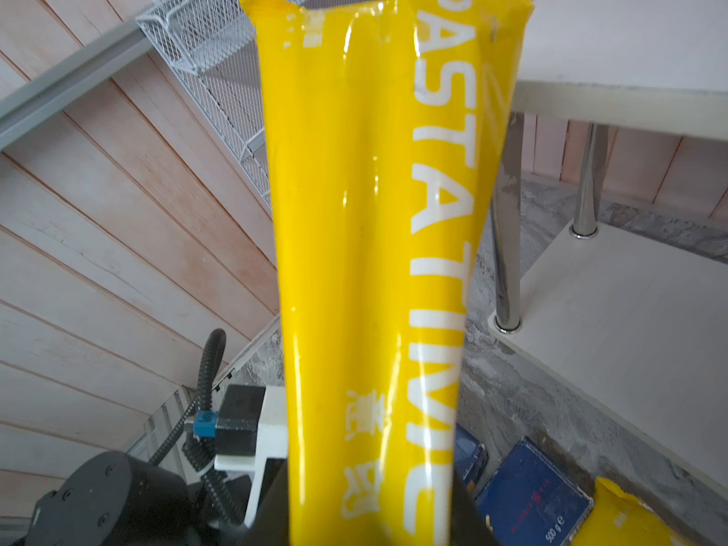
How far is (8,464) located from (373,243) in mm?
744

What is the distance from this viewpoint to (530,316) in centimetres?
36.6

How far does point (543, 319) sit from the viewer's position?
0.358m

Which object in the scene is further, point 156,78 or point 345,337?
point 156,78

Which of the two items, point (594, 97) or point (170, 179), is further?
point (170, 179)

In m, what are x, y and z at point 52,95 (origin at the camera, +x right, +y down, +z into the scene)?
(-0.346, -0.184, 0.334)

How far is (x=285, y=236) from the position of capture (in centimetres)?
7.1

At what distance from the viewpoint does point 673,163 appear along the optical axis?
1.404 feet

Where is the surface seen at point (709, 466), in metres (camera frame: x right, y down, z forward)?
(0.279, 0.145, 0.250)

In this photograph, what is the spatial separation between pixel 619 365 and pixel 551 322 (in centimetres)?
6.8

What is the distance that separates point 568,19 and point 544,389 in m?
0.357

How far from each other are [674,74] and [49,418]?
30.14 inches

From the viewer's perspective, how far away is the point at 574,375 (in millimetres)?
317

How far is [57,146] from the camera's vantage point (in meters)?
0.362

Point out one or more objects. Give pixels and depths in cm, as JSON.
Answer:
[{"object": "yellow PASTATIME bag", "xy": [367, 236], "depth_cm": 7.1}]

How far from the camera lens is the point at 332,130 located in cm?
6.9

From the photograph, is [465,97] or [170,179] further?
[170,179]

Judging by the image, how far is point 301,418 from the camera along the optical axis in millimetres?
67
